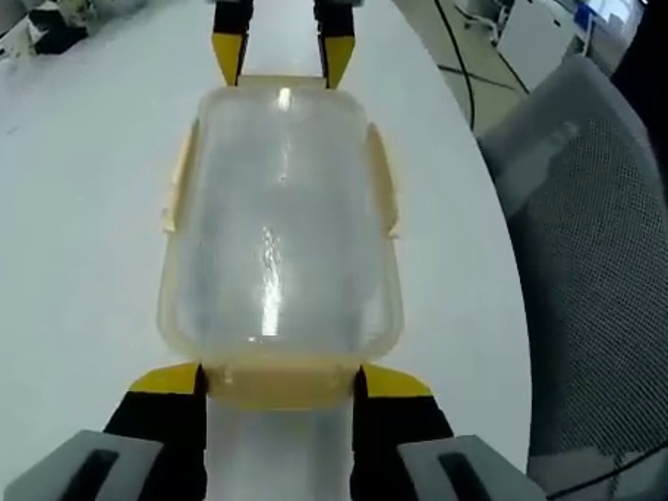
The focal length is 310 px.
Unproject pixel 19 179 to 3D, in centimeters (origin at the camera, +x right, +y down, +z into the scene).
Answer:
(-33.8, -7.0, 19.9)

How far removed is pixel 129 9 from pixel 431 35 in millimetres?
2518

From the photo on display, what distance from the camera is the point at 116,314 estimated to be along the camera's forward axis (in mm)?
179

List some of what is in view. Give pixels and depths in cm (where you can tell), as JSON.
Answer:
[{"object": "grey mesh chair", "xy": [608, 271]}, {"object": "clear plastic food container", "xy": [279, 227]}, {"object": "white table", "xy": [37, 227], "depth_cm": 18.7}]

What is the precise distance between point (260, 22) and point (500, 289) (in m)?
0.468

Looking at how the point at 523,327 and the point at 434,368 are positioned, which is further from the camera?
the point at 523,327

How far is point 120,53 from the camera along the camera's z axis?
12.01 inches

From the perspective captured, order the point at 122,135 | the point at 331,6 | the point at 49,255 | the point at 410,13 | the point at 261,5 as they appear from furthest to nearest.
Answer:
the point at 410,13, the point at 261,5, the point at 122,135, the point at 49,255, the point at 331,6

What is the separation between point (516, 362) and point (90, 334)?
13.11 inches

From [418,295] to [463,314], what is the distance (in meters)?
0.043

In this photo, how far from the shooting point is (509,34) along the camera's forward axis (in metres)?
2.064

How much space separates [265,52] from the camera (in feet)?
1.084

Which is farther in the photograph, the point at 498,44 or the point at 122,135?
the point at 498,44

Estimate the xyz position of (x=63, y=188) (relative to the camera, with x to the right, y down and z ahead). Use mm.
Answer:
(-254, -55, 207)

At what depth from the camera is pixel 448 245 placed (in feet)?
0.820

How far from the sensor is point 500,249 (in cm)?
25.9

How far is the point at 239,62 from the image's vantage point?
0.540ft

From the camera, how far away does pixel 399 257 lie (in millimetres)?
237
